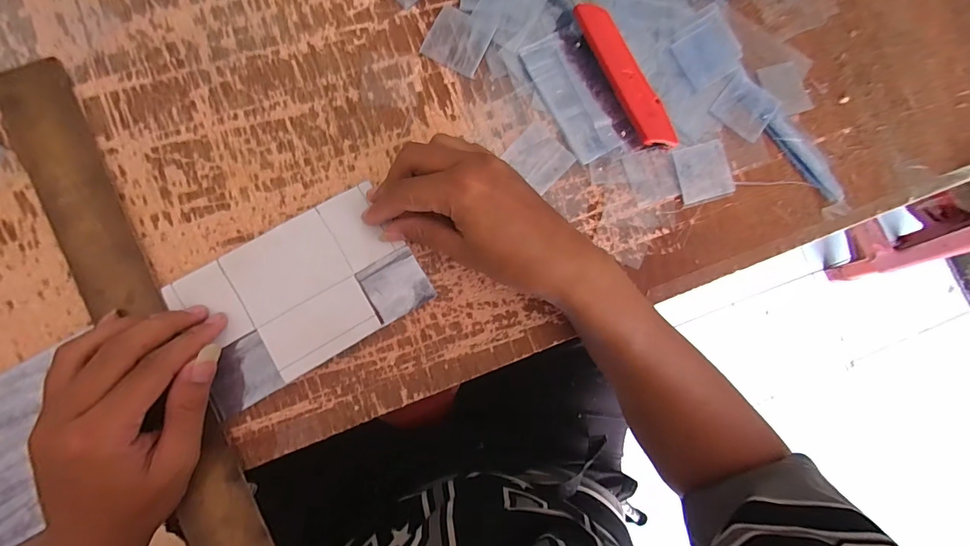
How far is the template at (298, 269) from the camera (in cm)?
30.5
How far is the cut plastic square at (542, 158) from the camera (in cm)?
34.0
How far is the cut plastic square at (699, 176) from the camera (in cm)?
35.4
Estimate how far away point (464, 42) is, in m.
0.339
